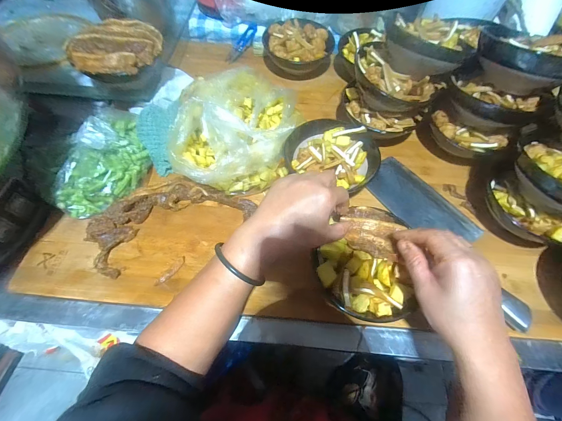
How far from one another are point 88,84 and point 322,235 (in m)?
0.477

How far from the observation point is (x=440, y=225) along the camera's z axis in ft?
1.189

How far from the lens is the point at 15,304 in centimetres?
32.3

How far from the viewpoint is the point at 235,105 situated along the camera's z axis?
371 mm

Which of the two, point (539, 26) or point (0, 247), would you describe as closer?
point (0, 247)

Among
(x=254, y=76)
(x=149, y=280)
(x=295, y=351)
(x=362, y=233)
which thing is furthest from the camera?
(x=295, y=351)

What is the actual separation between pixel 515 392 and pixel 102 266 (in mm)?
428

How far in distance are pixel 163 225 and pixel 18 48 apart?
15.99 inches

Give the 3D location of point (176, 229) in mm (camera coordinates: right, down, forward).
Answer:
(-143, 26, 369)

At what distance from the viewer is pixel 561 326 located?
30.8cm

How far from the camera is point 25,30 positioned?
0.482 m

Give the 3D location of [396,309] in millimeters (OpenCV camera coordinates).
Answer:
(117, 100, 268)

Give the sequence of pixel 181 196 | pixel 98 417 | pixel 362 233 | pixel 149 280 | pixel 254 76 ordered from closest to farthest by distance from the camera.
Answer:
pixel 98 417
pixel 362 233
pixel 149 280
pixel 181 196
pixel 254 76

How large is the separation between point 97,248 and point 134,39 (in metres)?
0.300

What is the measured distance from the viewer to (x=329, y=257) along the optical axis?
29.3 cm

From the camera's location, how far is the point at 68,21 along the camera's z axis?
514mm

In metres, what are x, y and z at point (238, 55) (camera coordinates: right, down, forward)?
(-0.089, -0.323, 0.566)

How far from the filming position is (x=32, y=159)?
376 millimetres

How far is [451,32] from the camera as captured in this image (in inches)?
14.06

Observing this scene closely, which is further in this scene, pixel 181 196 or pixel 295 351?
pixel 295 351

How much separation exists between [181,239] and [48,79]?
13.67 inches

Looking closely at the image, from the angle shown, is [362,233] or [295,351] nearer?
[362,233]

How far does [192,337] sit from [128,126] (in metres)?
0.342
